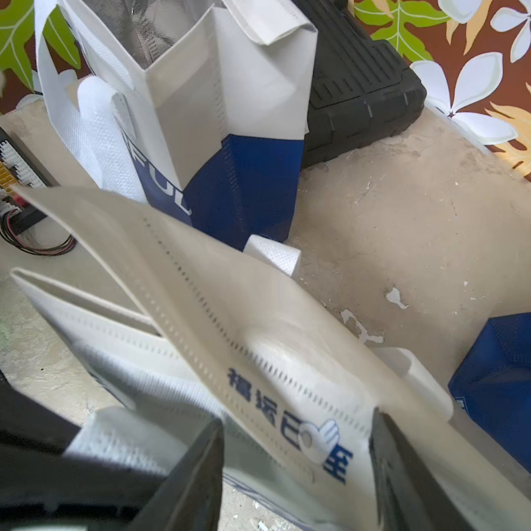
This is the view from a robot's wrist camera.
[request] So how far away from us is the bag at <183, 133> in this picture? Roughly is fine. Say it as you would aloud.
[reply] eighteen centimetres
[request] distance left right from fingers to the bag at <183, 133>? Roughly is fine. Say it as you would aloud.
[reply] seven centimetres to the left
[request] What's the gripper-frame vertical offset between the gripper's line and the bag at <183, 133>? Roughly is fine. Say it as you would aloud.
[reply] seven centimetres up
